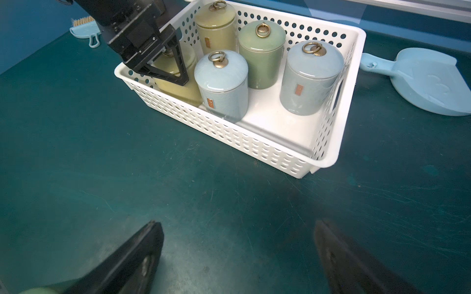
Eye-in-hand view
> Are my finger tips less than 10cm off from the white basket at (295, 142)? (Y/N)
N
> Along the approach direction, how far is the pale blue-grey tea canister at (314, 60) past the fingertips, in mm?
about 201mm
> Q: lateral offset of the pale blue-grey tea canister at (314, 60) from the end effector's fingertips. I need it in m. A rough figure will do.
right by 0.11m
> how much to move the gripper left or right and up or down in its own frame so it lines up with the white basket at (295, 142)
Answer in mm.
right by 97mm and down by 42mm
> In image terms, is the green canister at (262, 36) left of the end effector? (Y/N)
N
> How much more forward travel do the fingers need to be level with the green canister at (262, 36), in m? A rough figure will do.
about 0.25m
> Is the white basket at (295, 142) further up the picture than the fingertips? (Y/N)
Y
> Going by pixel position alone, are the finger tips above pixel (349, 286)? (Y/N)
Y
